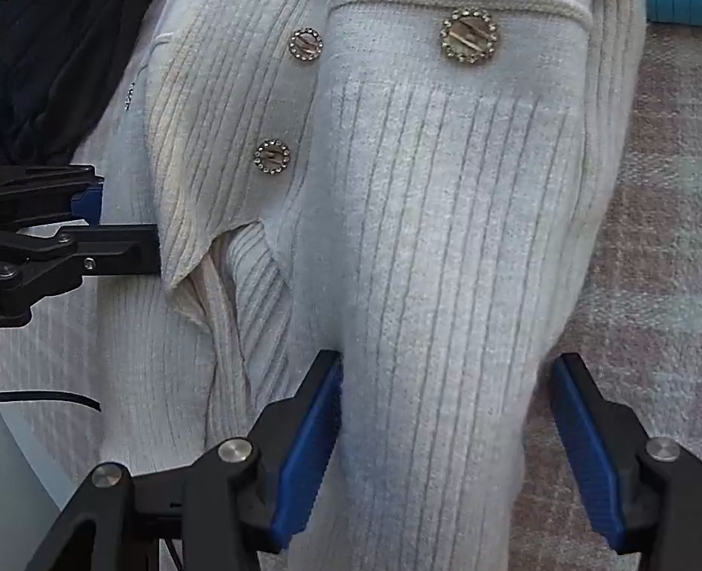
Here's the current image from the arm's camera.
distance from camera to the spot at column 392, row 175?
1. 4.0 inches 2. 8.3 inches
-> 1. 4.0 inches
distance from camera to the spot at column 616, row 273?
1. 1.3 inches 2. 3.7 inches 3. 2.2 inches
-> 2. 3.7 inches
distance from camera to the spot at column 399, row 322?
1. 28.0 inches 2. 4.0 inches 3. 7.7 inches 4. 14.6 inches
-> 2. 4.0 inches
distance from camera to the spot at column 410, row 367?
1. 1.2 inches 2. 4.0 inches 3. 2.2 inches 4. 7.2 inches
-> 2. 4.0 inches
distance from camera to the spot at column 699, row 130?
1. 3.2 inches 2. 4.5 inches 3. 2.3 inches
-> 1. 3.2 inches
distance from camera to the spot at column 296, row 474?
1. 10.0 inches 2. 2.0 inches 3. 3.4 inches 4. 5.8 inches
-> 3. 3.4 inches
